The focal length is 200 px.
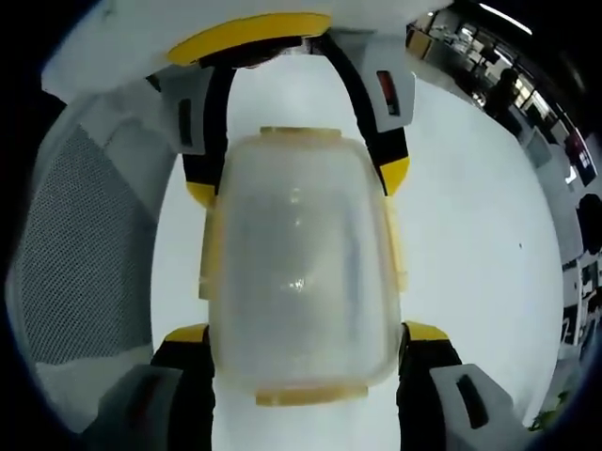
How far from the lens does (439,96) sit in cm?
35.1

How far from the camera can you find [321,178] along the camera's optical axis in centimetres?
16.4

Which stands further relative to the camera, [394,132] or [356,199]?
[356,199]

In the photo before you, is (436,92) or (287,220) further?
(436,92)

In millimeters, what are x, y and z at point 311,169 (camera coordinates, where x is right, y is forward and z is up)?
(7, 166, 52)

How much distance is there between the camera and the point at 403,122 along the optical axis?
7.5 cm

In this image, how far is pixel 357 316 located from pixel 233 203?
0.127 meters

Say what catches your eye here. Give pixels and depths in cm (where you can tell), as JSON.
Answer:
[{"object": "chair", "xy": [85, 263]}, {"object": "table", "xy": [469, 235], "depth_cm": 20.5}, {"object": "container", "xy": [301, 272], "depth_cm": 14.1}]

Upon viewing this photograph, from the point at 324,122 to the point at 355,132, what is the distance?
0.043 metres

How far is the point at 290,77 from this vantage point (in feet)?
0.932

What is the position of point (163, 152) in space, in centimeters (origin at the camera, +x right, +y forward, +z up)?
(-18.1, 19.6, 10.0)

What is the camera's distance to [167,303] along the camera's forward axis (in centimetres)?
15.0

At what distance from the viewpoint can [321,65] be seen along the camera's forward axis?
317 mm

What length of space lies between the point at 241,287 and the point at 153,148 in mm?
209

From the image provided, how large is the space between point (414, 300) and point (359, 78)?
19.5 cm

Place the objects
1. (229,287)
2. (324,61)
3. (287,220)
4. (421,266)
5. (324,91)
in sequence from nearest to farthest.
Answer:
(229,287), (287,220), (421,266), (324,91), (324,61)

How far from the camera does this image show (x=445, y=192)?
0.224 metres

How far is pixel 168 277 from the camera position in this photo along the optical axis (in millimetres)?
159
